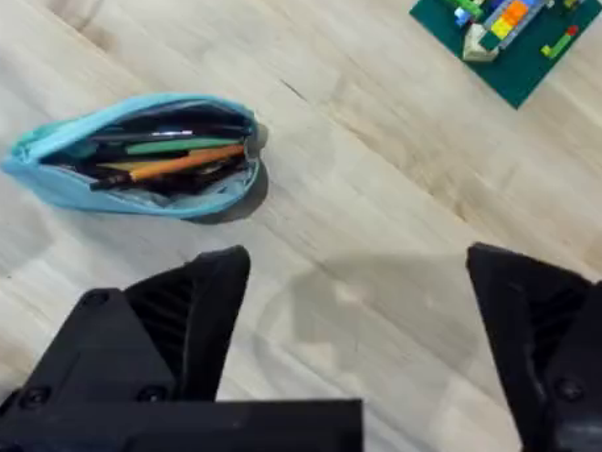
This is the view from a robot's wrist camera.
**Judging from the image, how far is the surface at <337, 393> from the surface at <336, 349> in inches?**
around 1.8 in

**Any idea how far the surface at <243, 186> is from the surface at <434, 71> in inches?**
around 9.7 in

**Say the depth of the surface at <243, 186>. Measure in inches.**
around 18.2 in

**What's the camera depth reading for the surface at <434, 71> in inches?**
around 20.3 in

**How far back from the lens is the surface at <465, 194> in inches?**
around 20.1 in

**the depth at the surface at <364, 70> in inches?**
around 20.4 in

